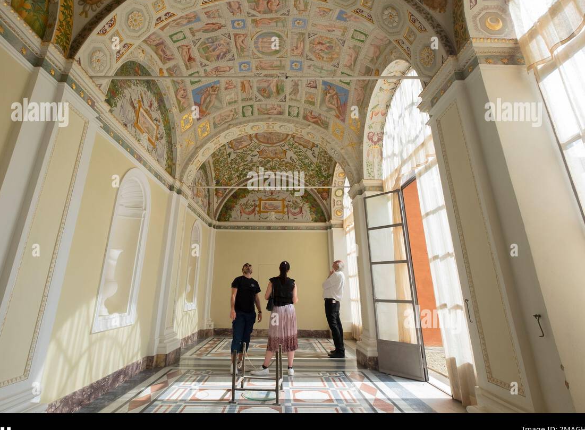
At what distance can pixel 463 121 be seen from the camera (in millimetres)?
3561

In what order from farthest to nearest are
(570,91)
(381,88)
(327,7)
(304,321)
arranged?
1. (304,321)
2. (381,88)
3. (327,7)
4. (570,91)

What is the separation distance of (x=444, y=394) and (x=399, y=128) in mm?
5058

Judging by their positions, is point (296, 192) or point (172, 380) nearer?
point (172, 380)

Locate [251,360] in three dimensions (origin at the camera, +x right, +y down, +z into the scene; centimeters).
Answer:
(-101, 351, 708)

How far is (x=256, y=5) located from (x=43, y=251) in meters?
5.40

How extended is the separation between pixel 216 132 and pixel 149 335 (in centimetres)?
552

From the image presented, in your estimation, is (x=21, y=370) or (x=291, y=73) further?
(x=291, y=73)

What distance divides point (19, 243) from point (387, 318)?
6328 mm

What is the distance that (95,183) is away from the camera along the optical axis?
4.41m

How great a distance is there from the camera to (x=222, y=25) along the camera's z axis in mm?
5762

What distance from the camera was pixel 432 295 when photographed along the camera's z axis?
31.3 feet

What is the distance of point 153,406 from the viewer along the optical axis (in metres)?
4.04

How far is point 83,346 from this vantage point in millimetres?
4205

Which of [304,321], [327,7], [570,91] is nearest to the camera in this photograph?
[570,91]

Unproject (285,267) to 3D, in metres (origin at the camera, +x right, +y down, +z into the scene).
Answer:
(-0.15, 0.98, 5.53)

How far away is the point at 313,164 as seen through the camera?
11848mm

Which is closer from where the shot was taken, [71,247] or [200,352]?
[71,247]

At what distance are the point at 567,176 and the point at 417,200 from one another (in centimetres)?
636

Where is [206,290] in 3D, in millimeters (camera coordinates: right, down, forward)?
(-3575, 3113, 11923)

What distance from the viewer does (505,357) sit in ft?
10.1

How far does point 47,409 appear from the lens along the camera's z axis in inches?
131
